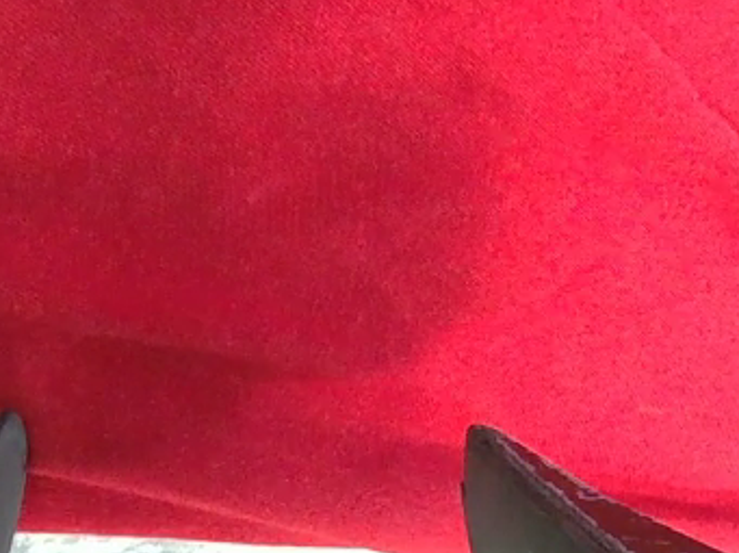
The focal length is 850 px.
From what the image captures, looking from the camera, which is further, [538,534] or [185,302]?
[185,302]

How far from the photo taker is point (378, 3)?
0.484ft

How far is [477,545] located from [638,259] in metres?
0.090

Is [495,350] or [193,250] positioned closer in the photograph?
[193,250]

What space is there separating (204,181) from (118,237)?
0.018 m

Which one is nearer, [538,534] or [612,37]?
[538,534]

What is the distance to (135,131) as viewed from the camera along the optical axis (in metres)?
0.136

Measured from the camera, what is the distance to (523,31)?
16.2 cm

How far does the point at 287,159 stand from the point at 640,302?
100 mm

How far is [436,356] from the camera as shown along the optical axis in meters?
0.185

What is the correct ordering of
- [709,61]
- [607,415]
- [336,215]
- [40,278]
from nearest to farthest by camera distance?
[40,278] < [336,215] < [709,61] < [607,415]

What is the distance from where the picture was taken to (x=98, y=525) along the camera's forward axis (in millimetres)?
164

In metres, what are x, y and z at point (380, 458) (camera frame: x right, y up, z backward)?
(0.002, -0.041, -0.189)

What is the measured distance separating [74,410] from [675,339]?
0.146 m

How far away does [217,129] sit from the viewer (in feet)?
0.466

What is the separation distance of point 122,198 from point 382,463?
3.38 inches

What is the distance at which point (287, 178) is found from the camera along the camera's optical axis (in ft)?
0.500

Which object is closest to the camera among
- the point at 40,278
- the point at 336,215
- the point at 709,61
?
the point at 40,278

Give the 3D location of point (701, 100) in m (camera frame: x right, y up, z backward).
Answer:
(0.070, 0.037, -0.191)

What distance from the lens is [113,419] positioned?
15.5 cm

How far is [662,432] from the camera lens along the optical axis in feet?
0.752

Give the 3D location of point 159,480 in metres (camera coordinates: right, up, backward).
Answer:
(-0.042, -0.041, -0.164)

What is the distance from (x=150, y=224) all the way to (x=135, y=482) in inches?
2.10
